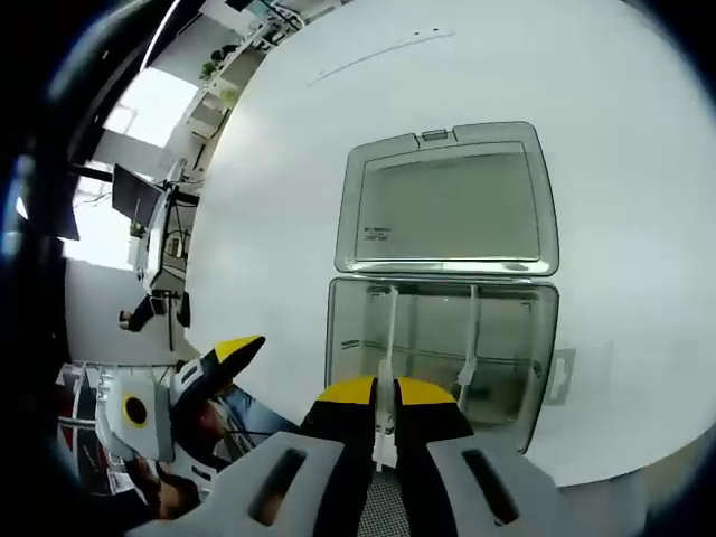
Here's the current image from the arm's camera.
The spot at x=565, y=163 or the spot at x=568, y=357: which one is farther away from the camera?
The spot at x=565, y=163
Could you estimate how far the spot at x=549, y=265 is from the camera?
About 11.6 centimetres
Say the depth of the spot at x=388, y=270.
About 17.2 centimetres
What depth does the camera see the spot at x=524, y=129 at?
About 12.7 centimetres
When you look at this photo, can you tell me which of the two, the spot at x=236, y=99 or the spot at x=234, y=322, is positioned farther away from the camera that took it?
The spot at x=236, y=99
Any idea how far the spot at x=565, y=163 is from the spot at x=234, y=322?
About 48.8 centimetres
